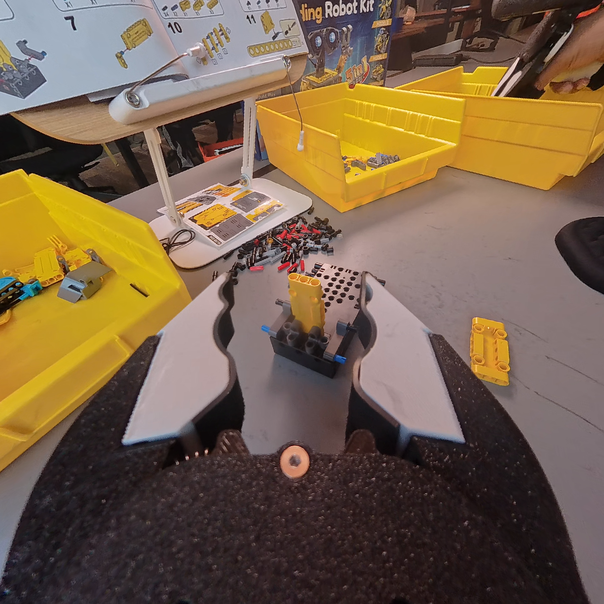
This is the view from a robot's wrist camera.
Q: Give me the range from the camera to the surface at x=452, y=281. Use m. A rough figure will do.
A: 0.26 metres.
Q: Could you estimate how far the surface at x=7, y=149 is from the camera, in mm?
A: 1566 millimetres.
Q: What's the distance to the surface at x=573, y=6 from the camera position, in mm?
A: 322 millimetres.
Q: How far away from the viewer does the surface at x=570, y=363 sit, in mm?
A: 195 millimetres.
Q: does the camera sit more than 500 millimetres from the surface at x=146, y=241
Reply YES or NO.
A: NO.
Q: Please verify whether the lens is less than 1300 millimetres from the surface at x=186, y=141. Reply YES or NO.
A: NO.
